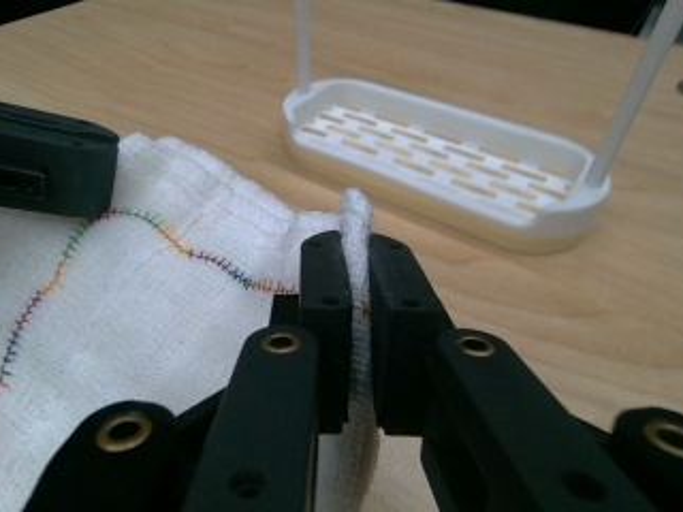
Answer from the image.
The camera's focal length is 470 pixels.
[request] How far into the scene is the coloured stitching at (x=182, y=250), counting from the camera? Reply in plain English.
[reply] Roughly 0.132m from the viewpoint.
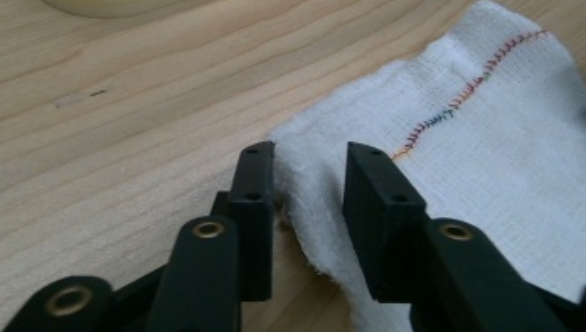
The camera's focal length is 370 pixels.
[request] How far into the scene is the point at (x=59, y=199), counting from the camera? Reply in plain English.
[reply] Roughly 0.102m from the viewpoint.
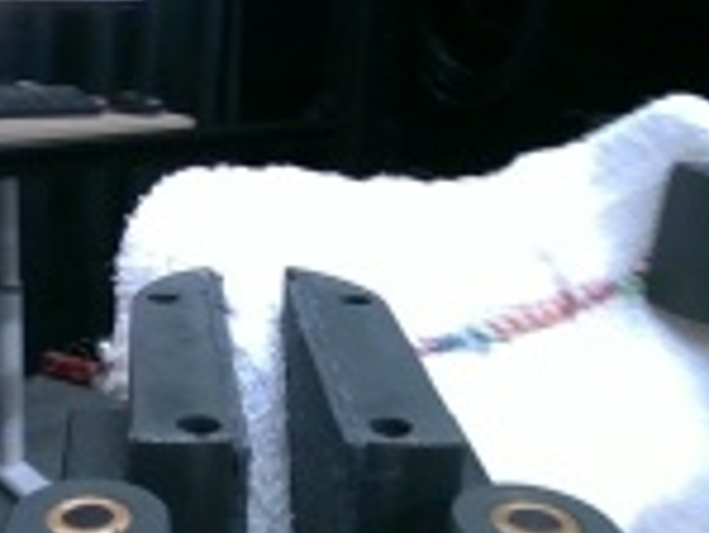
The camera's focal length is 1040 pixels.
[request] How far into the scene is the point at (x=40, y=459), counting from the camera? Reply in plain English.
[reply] Roughly 2.014m from the viewpoint.
